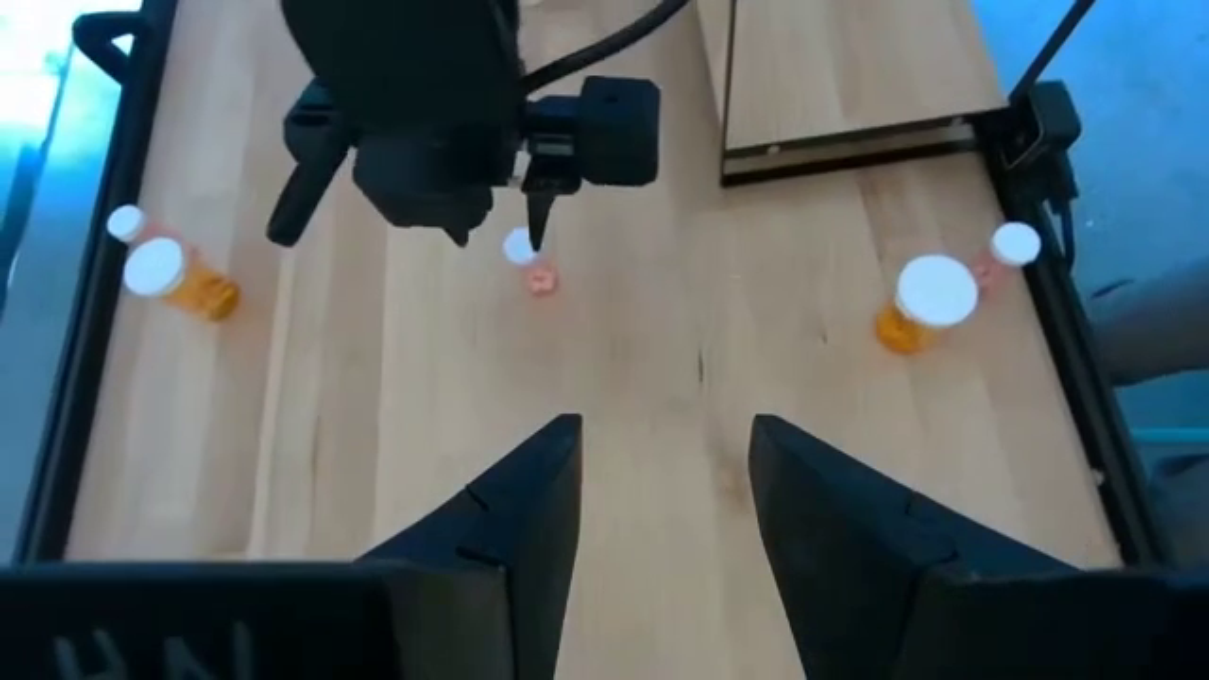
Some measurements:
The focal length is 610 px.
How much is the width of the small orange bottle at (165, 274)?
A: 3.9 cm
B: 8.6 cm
A
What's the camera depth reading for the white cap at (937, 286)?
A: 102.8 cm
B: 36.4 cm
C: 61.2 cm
B
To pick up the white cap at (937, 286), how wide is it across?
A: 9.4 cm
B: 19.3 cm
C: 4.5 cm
C
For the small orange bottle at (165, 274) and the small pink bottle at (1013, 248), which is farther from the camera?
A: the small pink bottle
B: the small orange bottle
B
